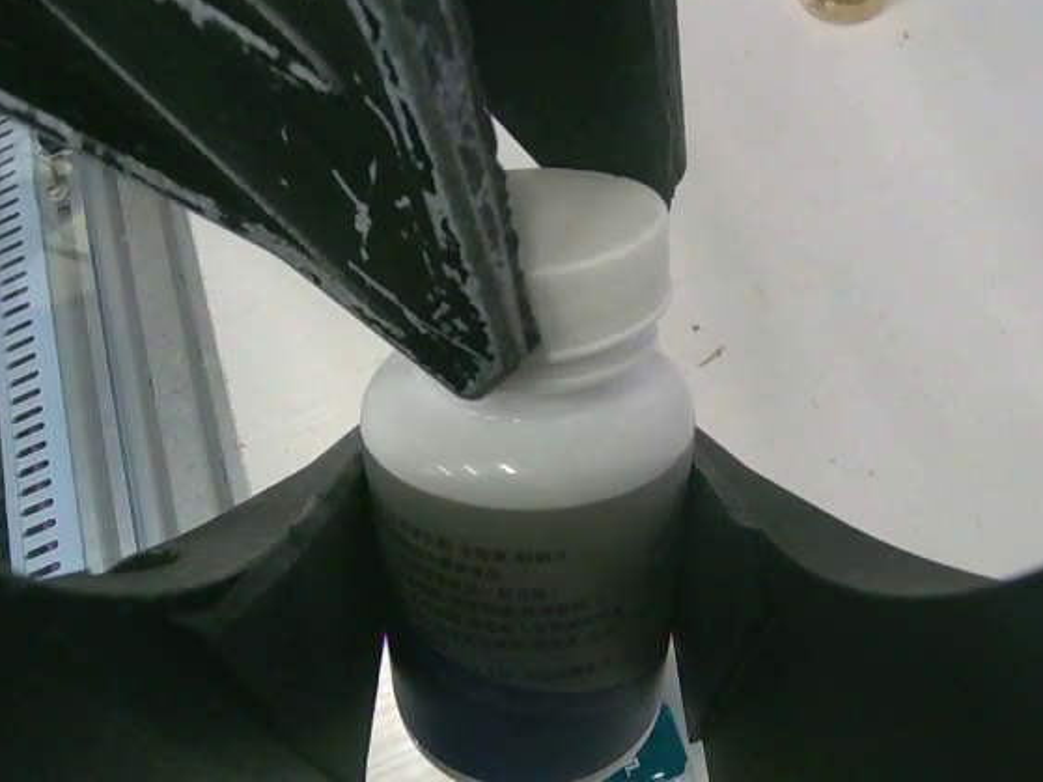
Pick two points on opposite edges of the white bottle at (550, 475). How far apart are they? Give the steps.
Physical size ≈ 4.6 cm
Edge pixels: (368, 475), (685, 475)
Size in the image = 685 - 368 = 317 px
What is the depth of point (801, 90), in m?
0.392
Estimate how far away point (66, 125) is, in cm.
7.3
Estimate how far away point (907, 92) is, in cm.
38.3
